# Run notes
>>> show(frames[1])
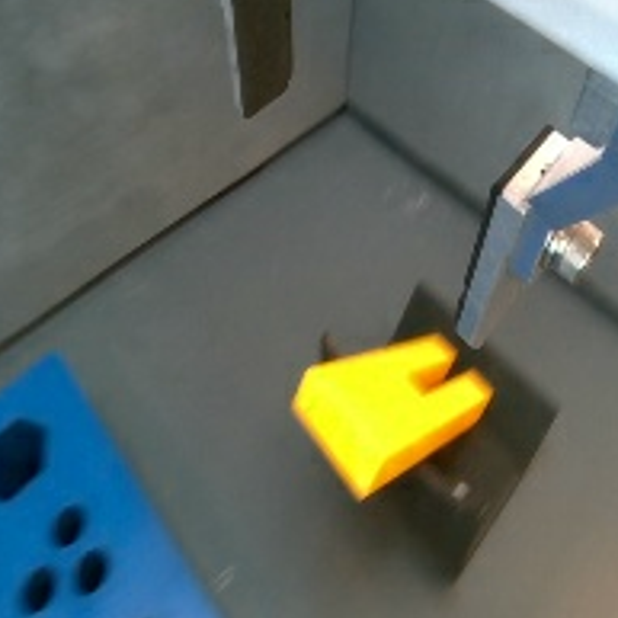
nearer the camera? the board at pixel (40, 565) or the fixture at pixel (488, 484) the board
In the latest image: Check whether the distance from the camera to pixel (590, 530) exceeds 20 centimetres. yes
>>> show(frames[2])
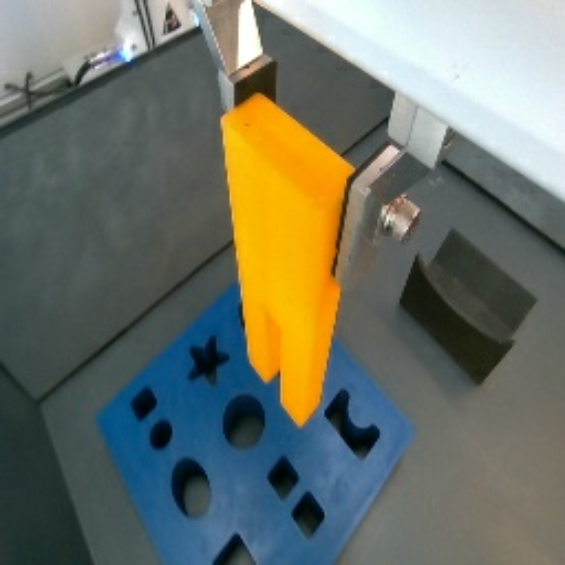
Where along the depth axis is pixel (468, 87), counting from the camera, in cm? 6.6 centimetres
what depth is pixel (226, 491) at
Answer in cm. 31.6 centimetres
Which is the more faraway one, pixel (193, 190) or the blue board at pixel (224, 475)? pixel (193, 190)
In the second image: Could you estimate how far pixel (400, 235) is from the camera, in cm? 10.9 centimetres
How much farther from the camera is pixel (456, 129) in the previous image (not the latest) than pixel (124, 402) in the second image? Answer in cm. 12.7 centimetres
